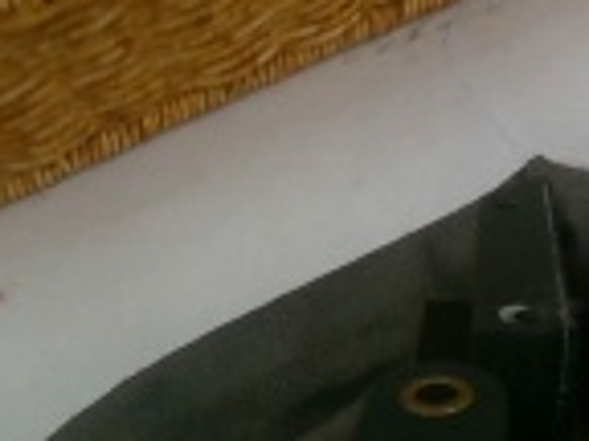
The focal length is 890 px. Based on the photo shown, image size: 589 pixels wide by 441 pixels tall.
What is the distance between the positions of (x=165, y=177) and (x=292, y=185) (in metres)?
0.04

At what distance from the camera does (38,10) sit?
9.25 inches

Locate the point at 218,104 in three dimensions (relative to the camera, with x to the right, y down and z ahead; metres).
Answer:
(-0.023, -0.038, 0.299)

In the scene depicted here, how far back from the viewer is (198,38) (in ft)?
0.88

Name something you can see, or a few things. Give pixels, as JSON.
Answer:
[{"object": "cloth", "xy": [251, 381]}]

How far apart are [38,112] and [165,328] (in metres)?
0.07

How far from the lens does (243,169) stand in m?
0.28

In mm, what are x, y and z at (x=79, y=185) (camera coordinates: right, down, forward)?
(-63, -11, 295)

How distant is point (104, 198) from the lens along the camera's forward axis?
28.8 cm

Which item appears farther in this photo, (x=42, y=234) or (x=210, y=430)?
(x=42, y=234)

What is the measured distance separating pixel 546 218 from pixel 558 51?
18.2 cm

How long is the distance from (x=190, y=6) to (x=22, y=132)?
6.1cm

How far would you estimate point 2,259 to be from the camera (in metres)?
0.28

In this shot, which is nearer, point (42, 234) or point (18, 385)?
point (18, 385)

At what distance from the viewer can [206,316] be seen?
247mm

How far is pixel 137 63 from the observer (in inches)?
10.56

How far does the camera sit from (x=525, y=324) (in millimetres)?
80
